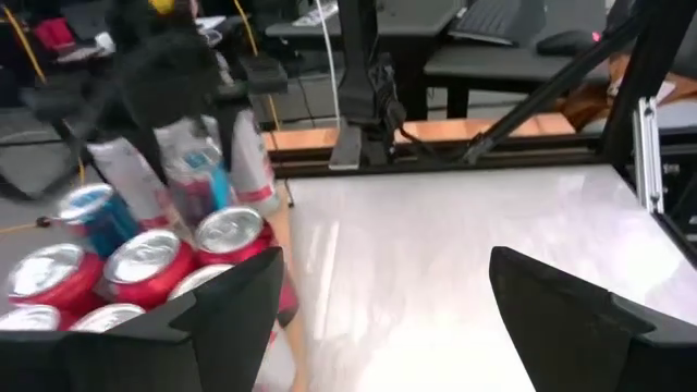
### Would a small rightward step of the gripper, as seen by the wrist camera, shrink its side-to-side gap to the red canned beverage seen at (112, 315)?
No

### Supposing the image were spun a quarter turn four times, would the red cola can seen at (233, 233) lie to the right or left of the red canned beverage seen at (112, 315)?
Right

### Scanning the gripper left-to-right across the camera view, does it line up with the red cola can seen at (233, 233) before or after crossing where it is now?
Before

